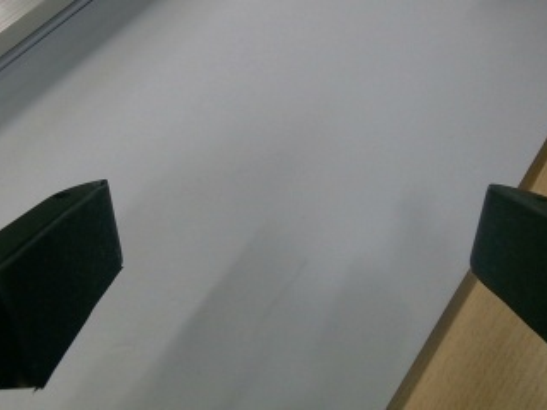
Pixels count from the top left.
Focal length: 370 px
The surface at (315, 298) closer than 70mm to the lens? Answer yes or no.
No

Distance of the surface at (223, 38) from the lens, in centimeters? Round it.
19cm.

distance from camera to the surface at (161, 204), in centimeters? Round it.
Approximately 15cm.

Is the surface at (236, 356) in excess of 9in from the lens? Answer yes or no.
No

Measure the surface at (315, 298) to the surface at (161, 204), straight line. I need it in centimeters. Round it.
About 7cm apart.

